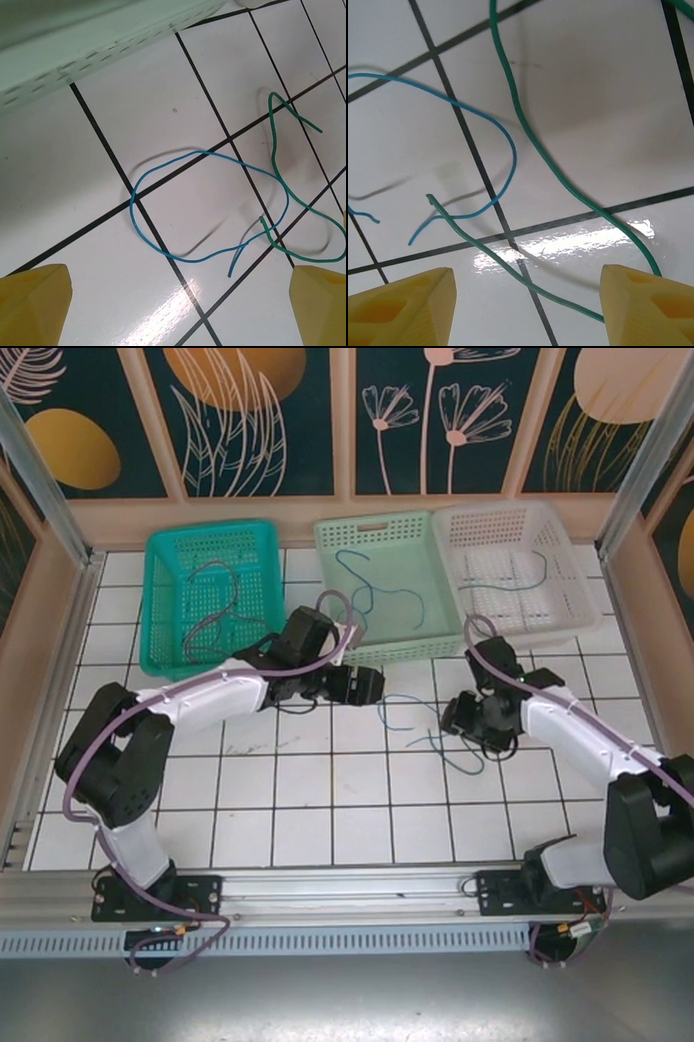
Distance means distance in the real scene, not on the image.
Prompt: The spot at (x=76, y=96) is how far from the spot at (x=231, y=27)?
Response: Close to 0.166 m.

Prompt: Please report the distance between the lens and the spot at (x=128, y=62).
Response: The camera is 0.204 m from the spot at (x=128, y=62).

Prompt: Compute the depth of the spot at (x=68, y=17) in camera coordinates.
Response: 0.185 m or so.

Prompt: Find the depth of the spot at (x=76, y=96).
Response: About 0.182 m.

Prompt: Distance, the spot at (x=91, y=204) to the spot at (x=303, y=66)?
Response: Roughly 0.274 m.

Prompt: Depth reading at the spot at (x=231, y=27)?
Response: It's roughly 0.264 m from the lens.

